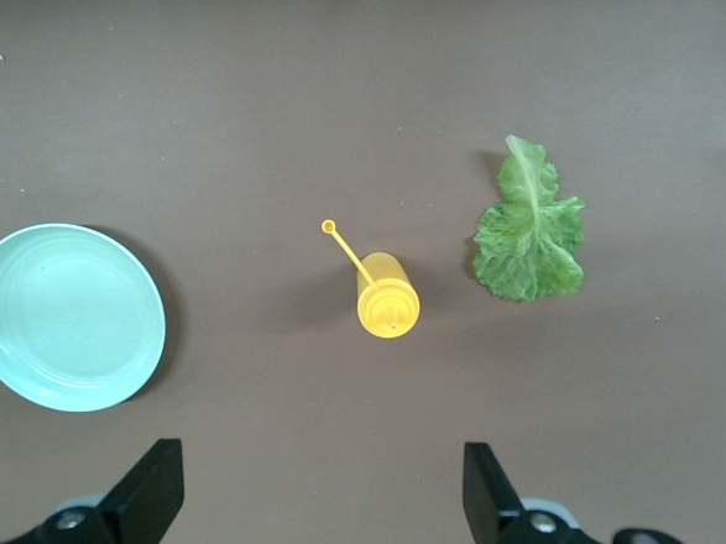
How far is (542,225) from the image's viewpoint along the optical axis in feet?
1.563

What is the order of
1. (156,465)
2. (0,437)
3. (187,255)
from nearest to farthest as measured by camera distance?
(156,465), (187,255), (0,437)

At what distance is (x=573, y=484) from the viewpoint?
0.549 metres

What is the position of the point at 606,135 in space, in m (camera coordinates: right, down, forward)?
(0.243, -0.137, 0.479)

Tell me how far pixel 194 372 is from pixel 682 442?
0.555 meters

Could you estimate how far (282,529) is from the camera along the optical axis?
556 mm

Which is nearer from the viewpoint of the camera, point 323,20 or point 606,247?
point 323,20

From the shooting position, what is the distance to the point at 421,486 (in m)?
0.547

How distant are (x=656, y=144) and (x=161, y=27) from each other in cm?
49.8

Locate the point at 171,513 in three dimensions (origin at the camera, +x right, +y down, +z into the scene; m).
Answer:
(-0.058, 0.073, 0.141)

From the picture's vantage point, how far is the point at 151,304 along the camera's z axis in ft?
1.608

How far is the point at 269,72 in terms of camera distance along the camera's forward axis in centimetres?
46.3

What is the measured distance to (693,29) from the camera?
0.461 meters

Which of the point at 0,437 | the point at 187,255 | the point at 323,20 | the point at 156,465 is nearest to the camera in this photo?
the point at 156,465

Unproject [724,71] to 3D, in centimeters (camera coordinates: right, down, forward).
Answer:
(35.2, -19.6, 46.9)

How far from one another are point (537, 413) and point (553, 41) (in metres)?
0.387

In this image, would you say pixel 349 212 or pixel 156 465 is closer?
pixel 156 465

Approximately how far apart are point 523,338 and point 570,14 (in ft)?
1.062

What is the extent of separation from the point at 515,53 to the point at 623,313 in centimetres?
29.2

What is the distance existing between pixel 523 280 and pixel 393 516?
12.30 inches

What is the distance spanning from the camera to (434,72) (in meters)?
0.465

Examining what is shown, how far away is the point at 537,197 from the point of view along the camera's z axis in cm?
47.0
